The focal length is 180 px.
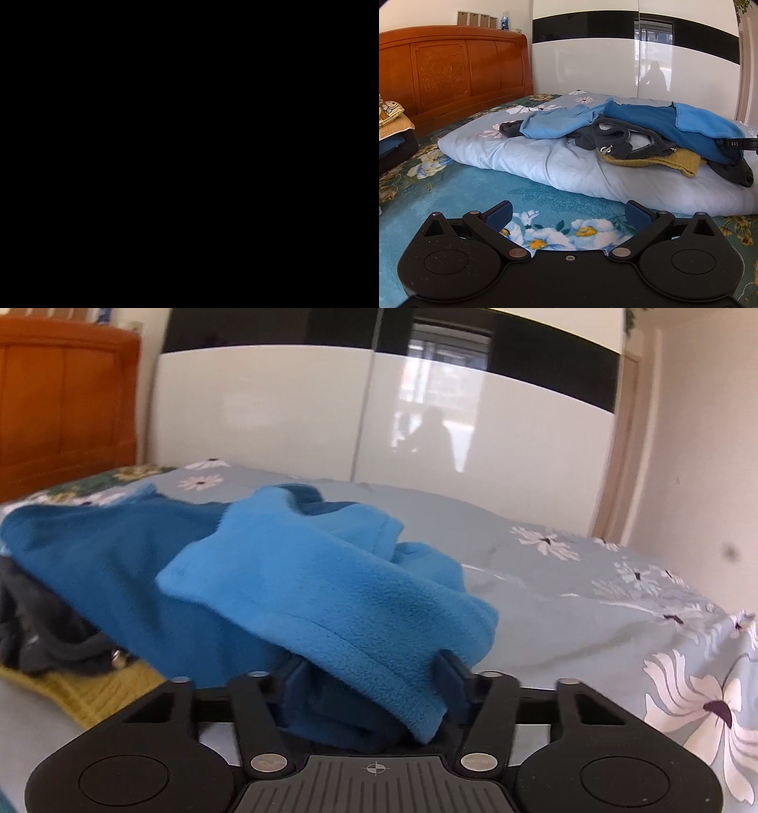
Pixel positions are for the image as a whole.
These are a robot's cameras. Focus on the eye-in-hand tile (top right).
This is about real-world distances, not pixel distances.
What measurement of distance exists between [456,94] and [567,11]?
4.364 ft

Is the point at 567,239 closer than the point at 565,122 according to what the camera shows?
Yes

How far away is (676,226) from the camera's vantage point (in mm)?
83

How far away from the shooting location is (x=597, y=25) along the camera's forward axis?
1.28 m

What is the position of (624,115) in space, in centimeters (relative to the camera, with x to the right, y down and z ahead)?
(10.8, -8.7, 33.9)

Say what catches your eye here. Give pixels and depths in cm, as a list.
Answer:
- quilt (569, 171): 33.2 cm
- floral bedspread (462, 194): 32.3 cm
- lighter blue garment (554, 121): 47.4 cm
- mustard knit (651, 162): 31.3 cm

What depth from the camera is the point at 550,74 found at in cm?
163.2

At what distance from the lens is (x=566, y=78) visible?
159.3cm

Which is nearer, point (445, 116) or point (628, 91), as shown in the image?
point (445, 116)

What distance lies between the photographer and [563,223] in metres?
0.27

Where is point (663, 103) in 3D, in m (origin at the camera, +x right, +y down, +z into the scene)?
(0.618, -0.364, 1.032)

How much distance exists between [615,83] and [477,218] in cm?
160.6

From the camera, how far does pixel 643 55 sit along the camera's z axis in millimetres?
1259

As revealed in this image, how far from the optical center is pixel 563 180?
1.073 feet

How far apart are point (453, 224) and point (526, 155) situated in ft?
0.97

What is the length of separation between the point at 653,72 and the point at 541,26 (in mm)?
1210

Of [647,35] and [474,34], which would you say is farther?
[647,35]

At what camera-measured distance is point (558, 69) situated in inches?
62.19
